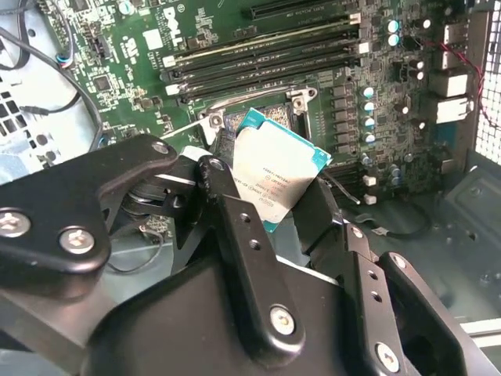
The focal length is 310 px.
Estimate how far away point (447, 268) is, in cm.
22.1
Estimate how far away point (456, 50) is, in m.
0.23
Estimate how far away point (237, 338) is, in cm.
6.3
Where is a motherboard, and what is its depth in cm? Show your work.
Pixel: (340, 70)
Edge pixels: (95, 102), (467, 102)
Apparent size = 467 - 95 = 372 px
True size ≈ 30.0 cm
Depth = focal length · true size / apparent size = 310 · 30.0 / 372 = 25.0 cm
